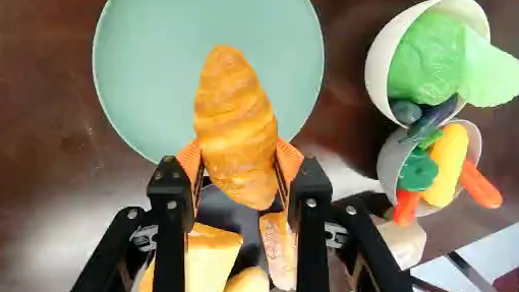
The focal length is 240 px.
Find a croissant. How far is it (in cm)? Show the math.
Location: (234, 115)
Opposite edges: (194, 128), (276, 127)
Size in the image = sqrt((276 - 194)**2 + (128 - 127)**2) = 82 px
True size ~ 5.8 cm
Depth = focal length * true size / size in the image = 240 * 5.8 / 82 = 17.0 cm
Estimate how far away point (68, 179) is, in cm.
27.6
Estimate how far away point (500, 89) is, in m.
0.267
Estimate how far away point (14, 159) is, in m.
0.254
